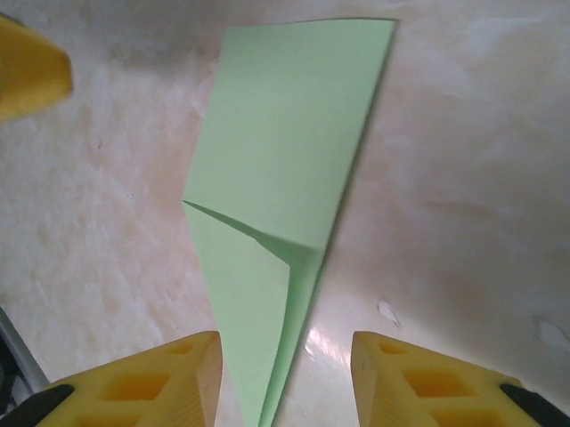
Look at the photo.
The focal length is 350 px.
What's the z-distance of the point at (x=17, y=104) from the camera (mm)? Digits only.
129
distance from camera to the point at (x=10, y=231) (mm)? Digits only.
341
checking depth order, the point at (x=233, y=237) or the point at (x=33, y=197) nearer the camera?
point at (x=233, y=237)
